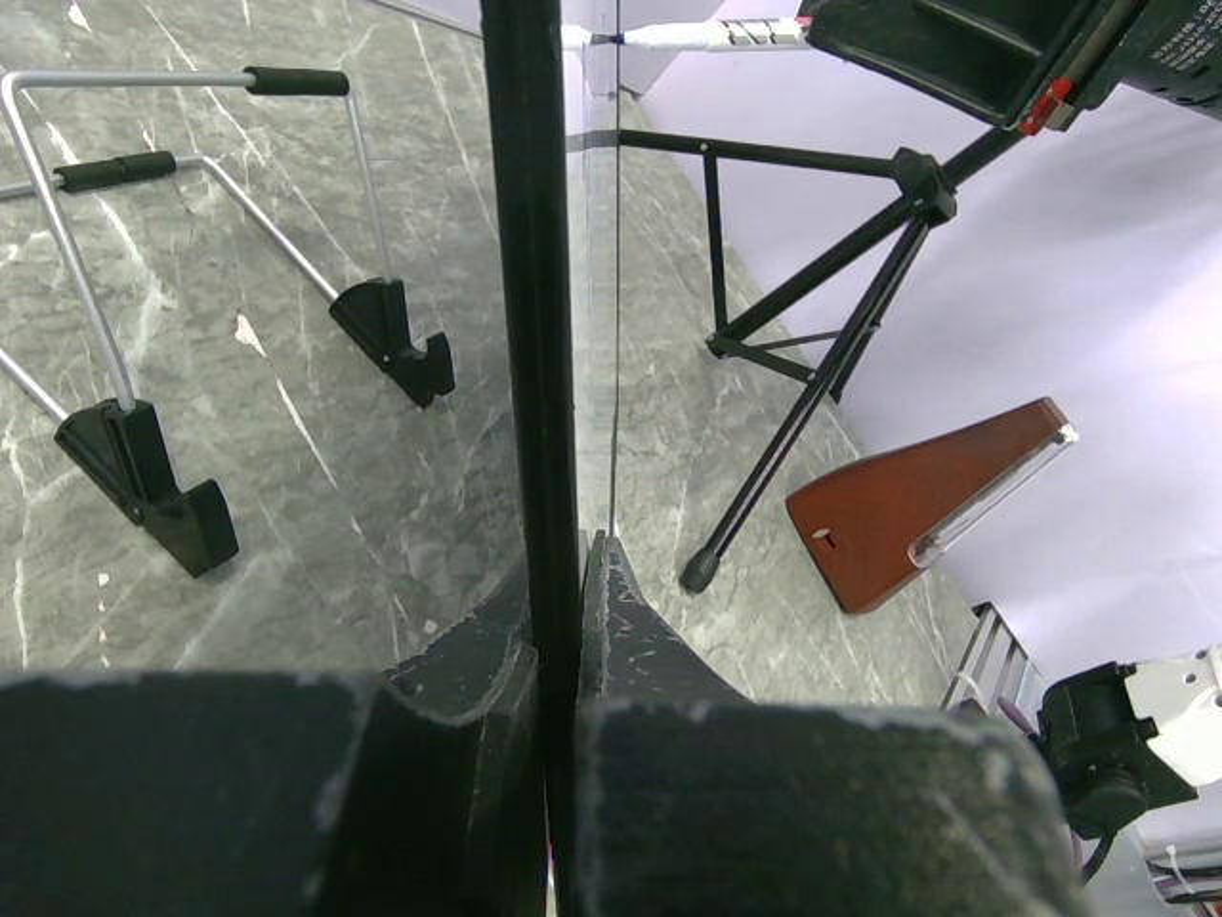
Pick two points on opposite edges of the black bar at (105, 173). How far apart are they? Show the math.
Actual span: about 5.3 cm
Opposite edges: (63, 180), (174, 162)
Span in pixels = sqrt((174 - 63)^2 + (180 - 162)^2) = 112 px
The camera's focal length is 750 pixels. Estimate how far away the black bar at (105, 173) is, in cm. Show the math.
Depth = focal length * actual span / span in pixels = 750 * 5.3 / 112 = 35.5 cm
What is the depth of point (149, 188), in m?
0.35
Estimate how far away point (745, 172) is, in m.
0.85
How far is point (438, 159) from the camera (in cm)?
53.1
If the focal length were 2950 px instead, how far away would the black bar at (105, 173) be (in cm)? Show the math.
Depth = focal length * actual span / span in pixels = 2950 * 5.3 / 112 = 139.6 cm
